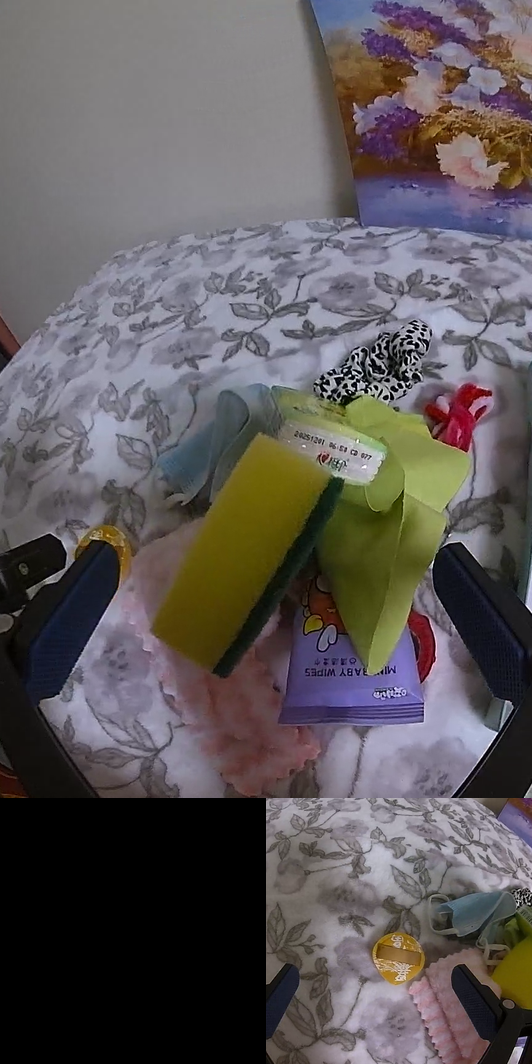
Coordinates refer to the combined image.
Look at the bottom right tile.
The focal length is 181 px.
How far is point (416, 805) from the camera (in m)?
0.32
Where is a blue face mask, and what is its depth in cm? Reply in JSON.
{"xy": [474, 915], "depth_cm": 19.0}
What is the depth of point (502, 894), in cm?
16.9
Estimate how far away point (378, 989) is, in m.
0.17
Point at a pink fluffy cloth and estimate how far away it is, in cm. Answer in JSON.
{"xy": [442, 1009], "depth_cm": 15.7}
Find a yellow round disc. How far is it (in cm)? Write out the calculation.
Location: (398, 958)
Edge pixels: (386, 934), (411, 979)
Apparent span = √((411 − 386)² + (979 − 934)²) = 51 px
Real span ≈ 5.1 cm
Depth = focal length × real span / apparent span = 181 × 5.1 / 51 = 18.1 cm
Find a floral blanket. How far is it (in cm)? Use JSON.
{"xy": [292, 865], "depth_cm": 22.2}
